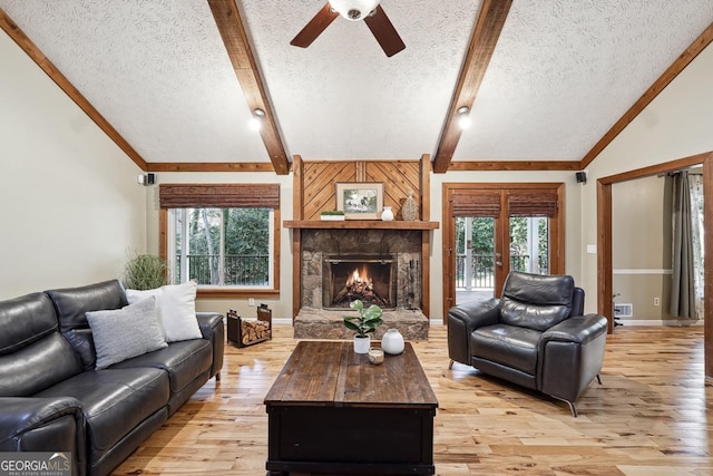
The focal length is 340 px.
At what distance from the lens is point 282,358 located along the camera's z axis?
3.62 m

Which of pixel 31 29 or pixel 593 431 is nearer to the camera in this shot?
pixel 593 431

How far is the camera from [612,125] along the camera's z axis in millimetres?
4199

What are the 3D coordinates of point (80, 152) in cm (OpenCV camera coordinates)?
(-305, -95, 371)

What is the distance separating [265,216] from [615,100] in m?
4.70

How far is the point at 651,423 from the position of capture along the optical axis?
2.38m

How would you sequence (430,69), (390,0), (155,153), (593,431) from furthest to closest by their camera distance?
(155,153) → (430,69) → (390,0) → (593,431)

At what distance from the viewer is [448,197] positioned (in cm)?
492

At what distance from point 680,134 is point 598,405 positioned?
9.46ft

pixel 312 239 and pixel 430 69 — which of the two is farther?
pixel 312 239

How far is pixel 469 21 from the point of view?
9.53ft

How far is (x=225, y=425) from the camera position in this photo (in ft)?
7.71

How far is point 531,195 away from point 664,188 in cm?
196

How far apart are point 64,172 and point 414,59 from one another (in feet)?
12.4

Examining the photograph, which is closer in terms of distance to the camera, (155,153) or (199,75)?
(199,75)

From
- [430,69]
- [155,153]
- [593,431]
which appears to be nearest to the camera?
[593,431]

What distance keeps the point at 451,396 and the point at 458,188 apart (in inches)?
120

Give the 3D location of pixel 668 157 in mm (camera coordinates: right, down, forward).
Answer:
(3316, -851, 3557)

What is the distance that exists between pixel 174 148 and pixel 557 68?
471 cm

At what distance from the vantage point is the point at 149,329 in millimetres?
2492

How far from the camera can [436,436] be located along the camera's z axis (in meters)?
2.23

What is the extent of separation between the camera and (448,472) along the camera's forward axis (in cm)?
189

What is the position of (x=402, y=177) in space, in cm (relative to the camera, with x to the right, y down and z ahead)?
(68, -89, 493)
